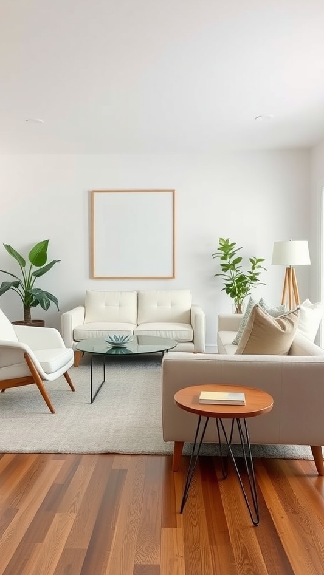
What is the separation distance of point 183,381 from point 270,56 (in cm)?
217

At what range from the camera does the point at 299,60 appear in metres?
3.15

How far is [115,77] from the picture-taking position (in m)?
3.45

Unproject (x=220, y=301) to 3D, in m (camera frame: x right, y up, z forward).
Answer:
(0.75, -0.18, 6.02)

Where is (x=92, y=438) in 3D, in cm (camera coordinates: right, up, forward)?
(-44, -96, 304)

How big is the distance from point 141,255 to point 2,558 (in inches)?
175

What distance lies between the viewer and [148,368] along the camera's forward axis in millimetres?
4998

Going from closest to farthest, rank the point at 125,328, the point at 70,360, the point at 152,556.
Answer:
the point at 152,556, the point at 70,360, the point at 125,328

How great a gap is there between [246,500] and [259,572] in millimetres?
403

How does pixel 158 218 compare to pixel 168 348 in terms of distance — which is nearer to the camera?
pixel 168 348

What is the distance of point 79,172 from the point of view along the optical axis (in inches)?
235

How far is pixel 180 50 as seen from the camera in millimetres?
2992

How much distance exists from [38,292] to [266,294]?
283 cm

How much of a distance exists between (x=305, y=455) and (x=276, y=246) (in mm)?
2835

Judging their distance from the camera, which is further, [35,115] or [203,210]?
[203,210]

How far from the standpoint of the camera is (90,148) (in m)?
5.64

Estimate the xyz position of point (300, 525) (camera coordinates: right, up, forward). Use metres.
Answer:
(0.60, -1.03, 2.06)

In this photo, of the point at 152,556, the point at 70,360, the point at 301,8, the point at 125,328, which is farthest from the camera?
the point at 125,328

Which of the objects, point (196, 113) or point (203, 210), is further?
point (203, 210)

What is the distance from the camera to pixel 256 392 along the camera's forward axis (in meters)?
2.40

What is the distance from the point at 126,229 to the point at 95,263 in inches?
23.4

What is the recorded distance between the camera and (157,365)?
5147mm

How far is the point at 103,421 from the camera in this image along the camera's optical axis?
333 centimetres
